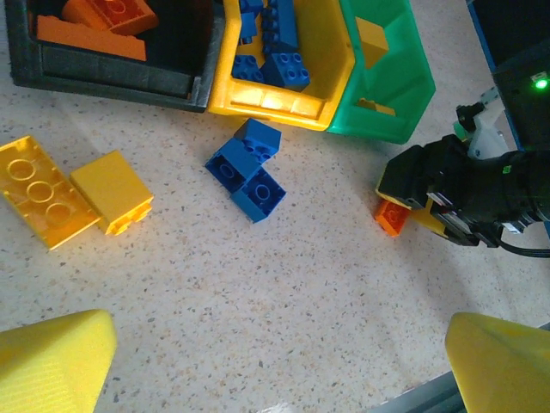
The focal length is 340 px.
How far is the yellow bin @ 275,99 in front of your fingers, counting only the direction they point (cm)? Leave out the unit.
22.2
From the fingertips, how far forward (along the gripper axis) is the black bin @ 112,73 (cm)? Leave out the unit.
16.4
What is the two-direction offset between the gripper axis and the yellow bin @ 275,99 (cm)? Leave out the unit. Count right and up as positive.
-0.5, 2.5
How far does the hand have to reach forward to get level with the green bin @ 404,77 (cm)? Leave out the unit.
33.8
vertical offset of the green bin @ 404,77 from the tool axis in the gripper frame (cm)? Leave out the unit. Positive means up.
3.1
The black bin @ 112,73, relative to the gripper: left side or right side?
left
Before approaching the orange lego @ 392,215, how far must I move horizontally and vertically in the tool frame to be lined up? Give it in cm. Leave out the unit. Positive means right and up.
12.2, -10.2
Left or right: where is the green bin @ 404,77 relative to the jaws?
right
